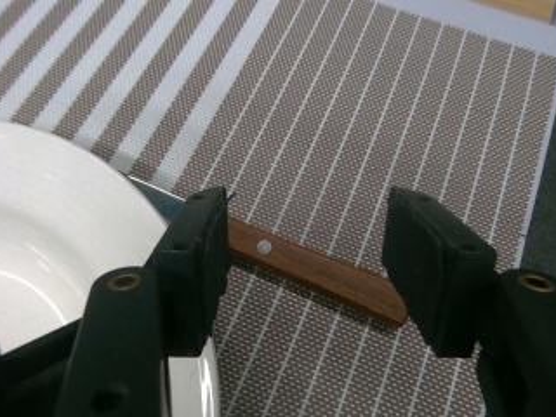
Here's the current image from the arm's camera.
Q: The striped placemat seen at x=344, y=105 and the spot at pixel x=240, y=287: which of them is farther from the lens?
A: That would be the striped placemat seen at x=344, y=105.
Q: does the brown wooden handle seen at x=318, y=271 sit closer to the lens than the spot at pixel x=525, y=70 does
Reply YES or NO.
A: YES
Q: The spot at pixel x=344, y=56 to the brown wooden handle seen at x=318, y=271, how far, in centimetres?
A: Around 11.8 cm.
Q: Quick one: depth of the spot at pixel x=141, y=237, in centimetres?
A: 12.7 cm or so.
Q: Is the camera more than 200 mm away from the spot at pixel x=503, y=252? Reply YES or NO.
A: NO
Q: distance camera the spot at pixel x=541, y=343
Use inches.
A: 2.2 in, roughly.
